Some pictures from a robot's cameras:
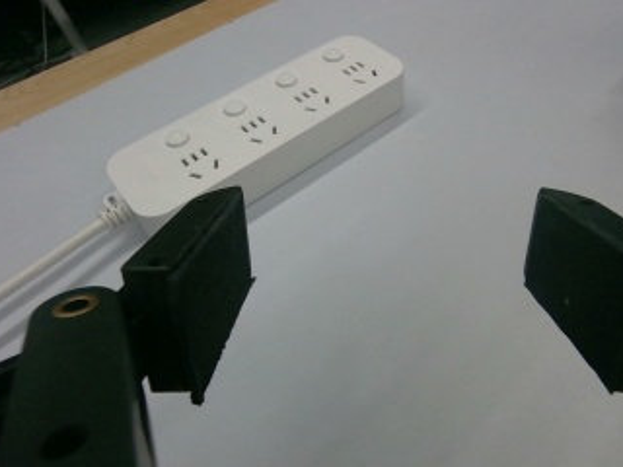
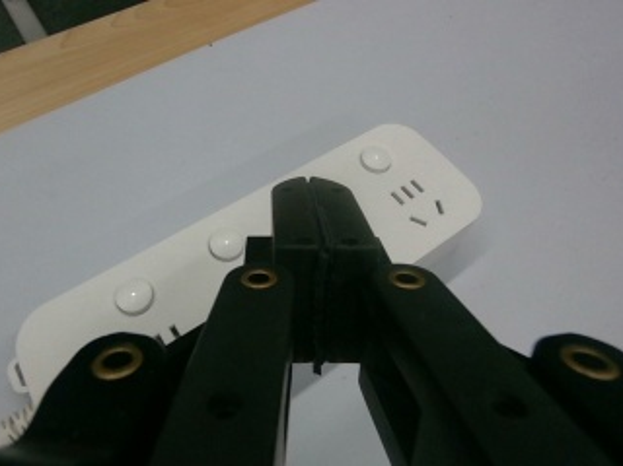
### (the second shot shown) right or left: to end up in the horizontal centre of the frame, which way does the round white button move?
Right

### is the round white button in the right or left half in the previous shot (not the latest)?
Left

